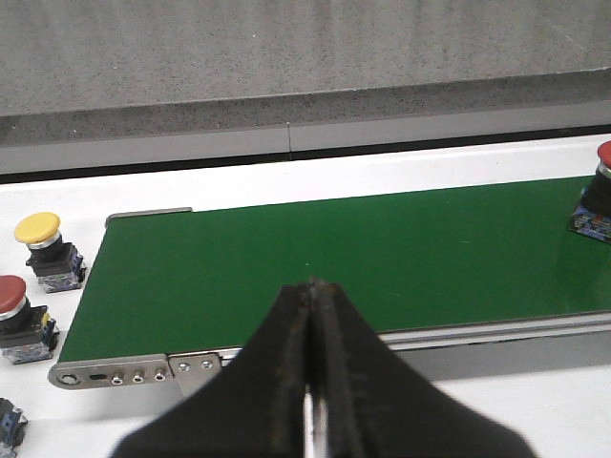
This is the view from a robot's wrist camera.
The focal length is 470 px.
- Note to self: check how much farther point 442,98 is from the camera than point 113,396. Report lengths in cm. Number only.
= 18.8
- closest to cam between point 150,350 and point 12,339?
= point 150,350
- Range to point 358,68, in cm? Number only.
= 58.5
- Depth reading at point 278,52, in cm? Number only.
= 63.5
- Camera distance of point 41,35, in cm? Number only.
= 72.2
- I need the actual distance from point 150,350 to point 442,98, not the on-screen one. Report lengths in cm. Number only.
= 42.6
